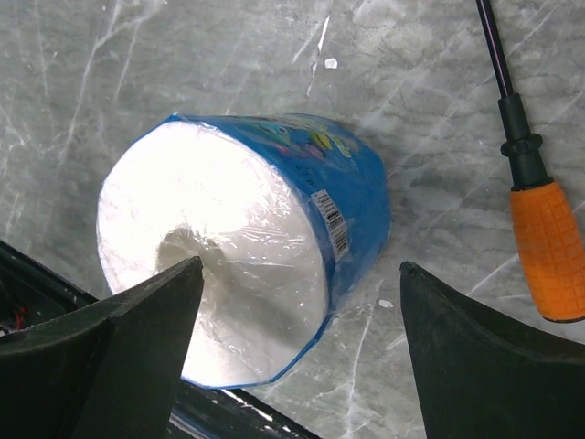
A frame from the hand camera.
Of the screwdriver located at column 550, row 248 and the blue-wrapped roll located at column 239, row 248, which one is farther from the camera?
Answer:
The screwdriver
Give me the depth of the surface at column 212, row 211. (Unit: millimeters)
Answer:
142 mm
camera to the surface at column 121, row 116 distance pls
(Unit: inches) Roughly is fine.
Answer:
11 in
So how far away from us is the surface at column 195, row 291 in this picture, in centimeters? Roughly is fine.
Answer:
14 cm
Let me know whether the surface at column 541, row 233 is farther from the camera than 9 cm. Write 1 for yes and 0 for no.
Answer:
1
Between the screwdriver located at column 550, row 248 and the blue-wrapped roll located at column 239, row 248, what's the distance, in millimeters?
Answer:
134 mm
